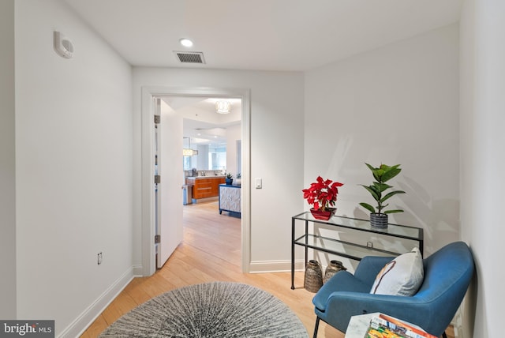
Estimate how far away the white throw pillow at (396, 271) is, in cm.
111.5
